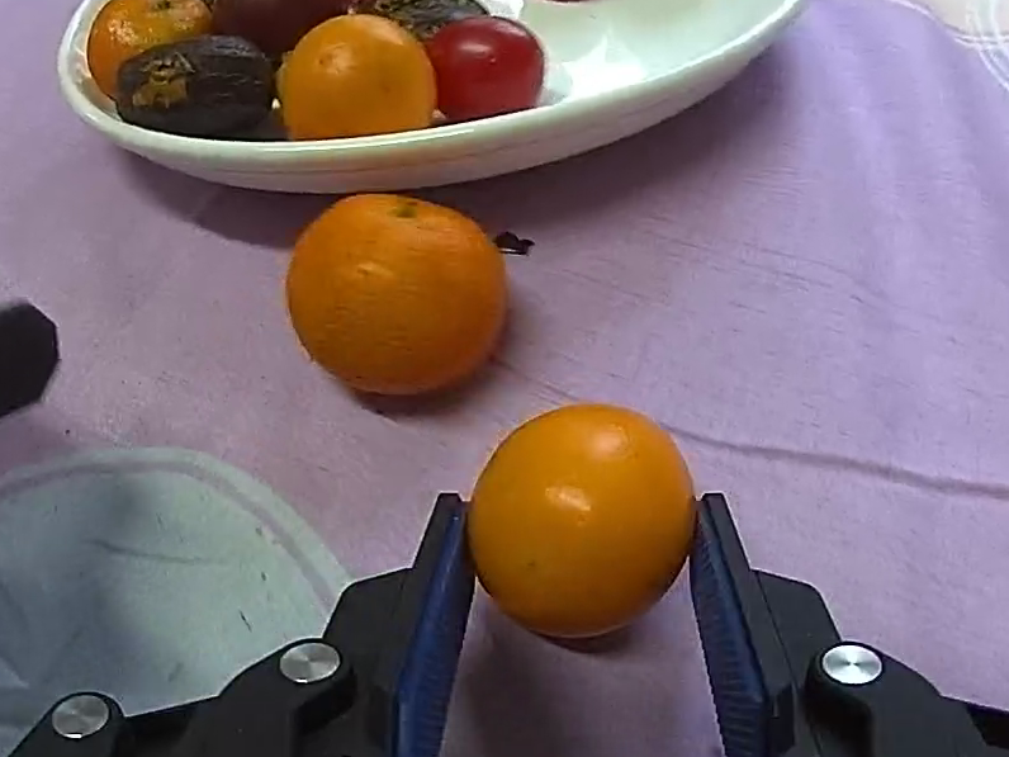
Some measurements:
Looking at the image, the small orange at [582, 519] is positioned relative to the mandarin at [397, 292] in this vertical direction: down.
Measured against the mandarin at [397, 292], the small orange at [582, 519] falls to the right in the image.
